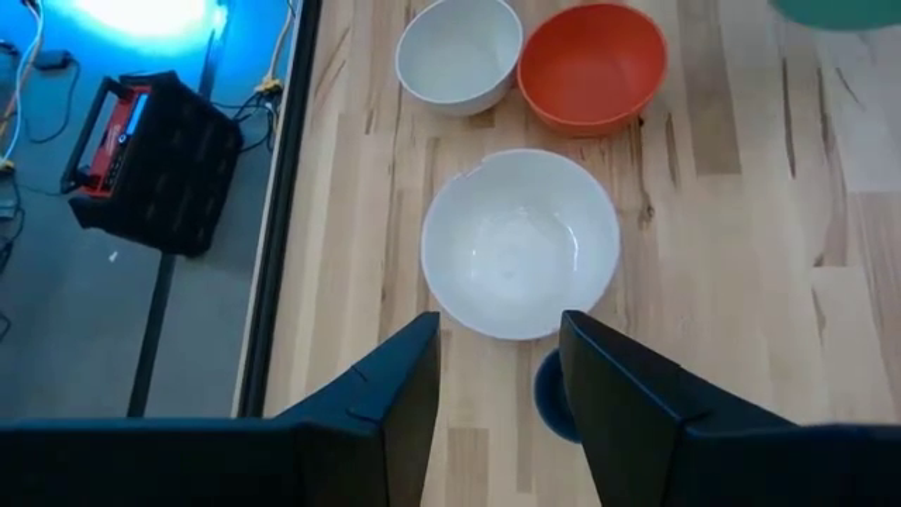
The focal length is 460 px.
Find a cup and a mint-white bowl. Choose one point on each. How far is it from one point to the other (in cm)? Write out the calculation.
Cup: at (552, 402), depth ≈ 37.9 cm
Mint-white bowl: at (459, 52), depth ≈ 58.8 cm
Gap in the image plane ≈ 39.3 cm
Depth gap = 58.8 - 37.9 = 20.9 cm
Straight-line distance = sqrt(gap in the image plane^2 + depth gap^2) = sqrt(39.3^2 + 20.9^2) = 44.5 cm
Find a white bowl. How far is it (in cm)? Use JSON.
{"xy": [521, 242], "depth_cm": 48.2}
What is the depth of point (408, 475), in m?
0.073
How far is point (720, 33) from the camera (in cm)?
52.8
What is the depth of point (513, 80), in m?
0.530
